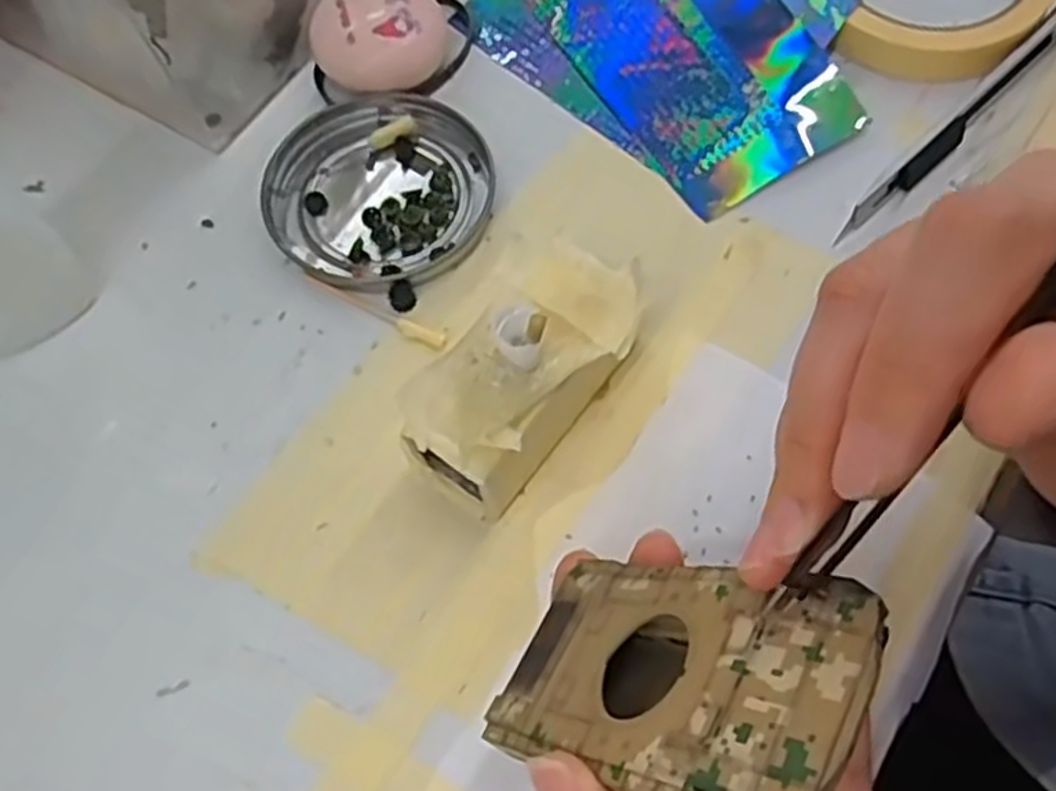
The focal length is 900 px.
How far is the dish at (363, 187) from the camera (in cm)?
32.1
